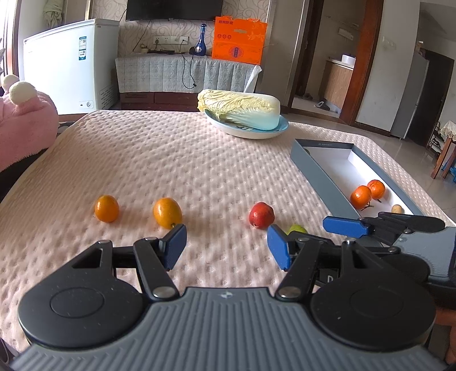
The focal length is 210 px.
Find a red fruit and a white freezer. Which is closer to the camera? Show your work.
Red fruit: pixel (261, 215), depth ≈ 24.5 cm
White freezer: pixel (71, 63), depth ≈ 115.3 cm
Depths: 24.5 < 115.3
Closer to the camera: red fruit
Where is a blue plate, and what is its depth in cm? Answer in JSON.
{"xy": [281, 130], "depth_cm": 45.2}
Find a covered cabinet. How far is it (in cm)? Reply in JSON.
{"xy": [185, 73], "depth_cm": 157.0}
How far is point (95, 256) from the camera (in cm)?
7.8
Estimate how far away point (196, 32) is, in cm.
169.6
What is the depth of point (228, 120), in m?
0.497
